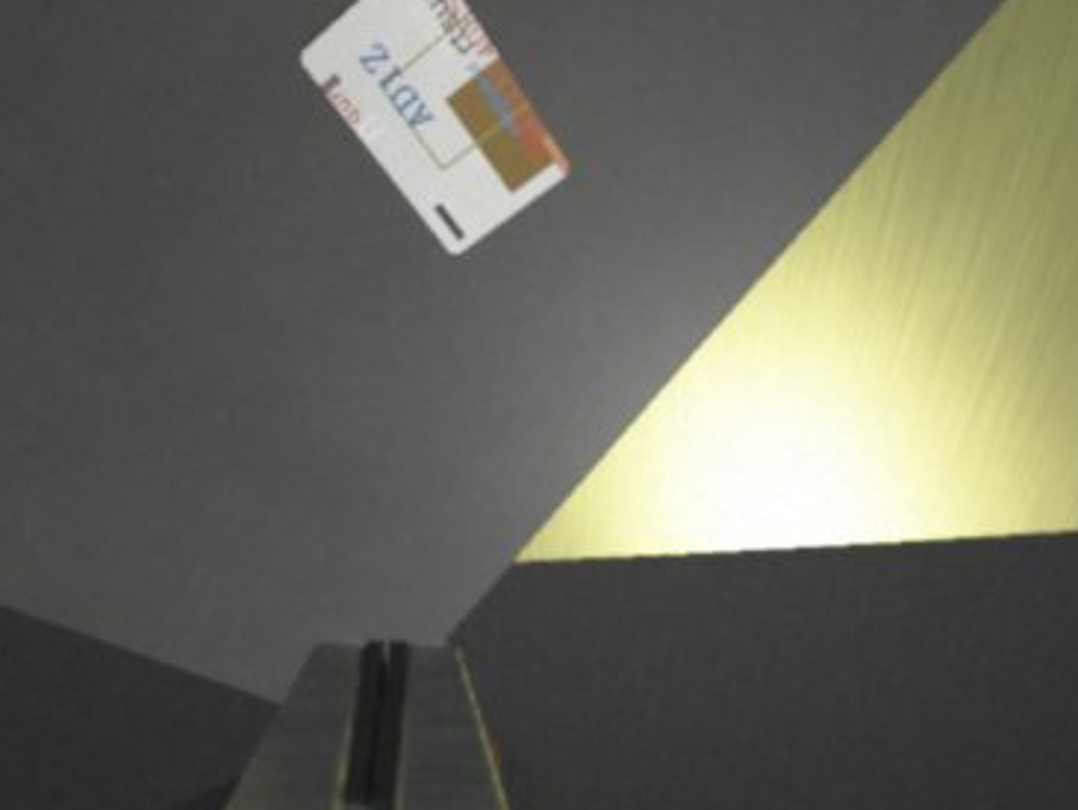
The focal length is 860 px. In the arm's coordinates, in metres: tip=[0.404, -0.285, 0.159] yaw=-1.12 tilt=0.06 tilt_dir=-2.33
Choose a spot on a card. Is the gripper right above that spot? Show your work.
Card: pixel (434, 104)
Where the gripper would land: (425, 150)
Error right in the image: about 0.003 m
Error up in the image: about 0.016 m
Image right, in the arm's axes = (cos(yaw), sin(yaw)) = (cos(-1.12), sin(-1.12)) = (0.436, -0.900)
Image up, in the arm's axes = (-sin(yaw), cos(yaw)) = (0.900, 0.436)
Move = error right * image right + error up * image up = 0.003 * (0.436, -0.900) + 0.016 * (0.900, 0.436) = (0.016, 0.004) m
Target = tip + move = (0.404, -0.285) + (0.016, 0.004) = (0.420, -0.281) m
Distance to move = sqrt(0.016^2 + 0.004^2) = 0.016 m
Lined up (within 0.02 m)? 0.016 < 0.02, so yes
